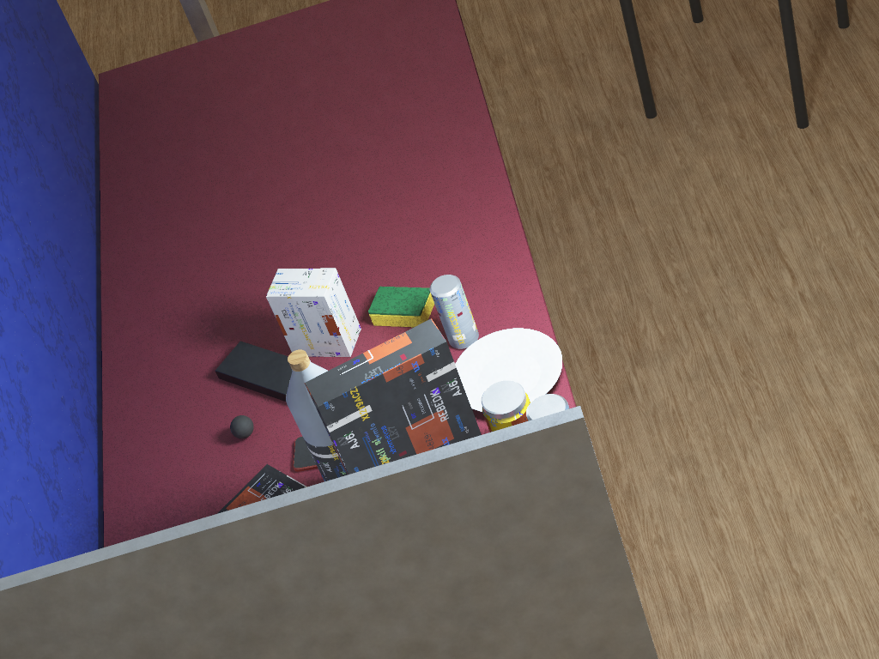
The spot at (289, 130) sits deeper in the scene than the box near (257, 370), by 0.5m.
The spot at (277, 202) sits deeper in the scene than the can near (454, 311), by 0.5m.
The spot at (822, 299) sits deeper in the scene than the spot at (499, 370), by 0.8m.
